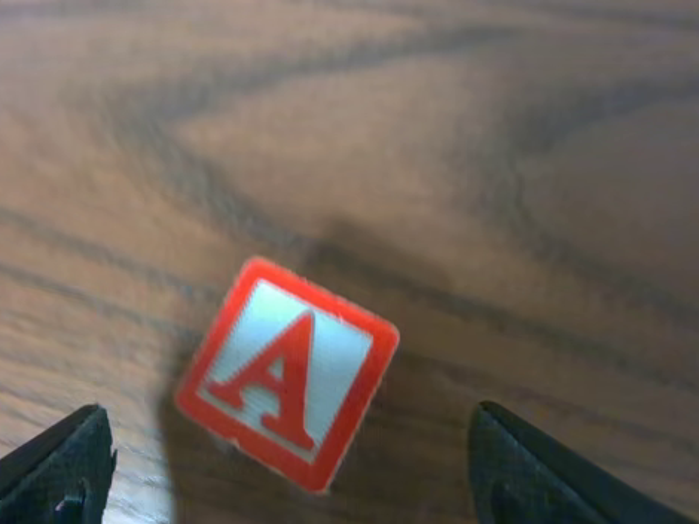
How should the jaws travel relative to themselves to get to the red-lettered block? [metres] -> right 0.002, up 0.026 and back 0.007
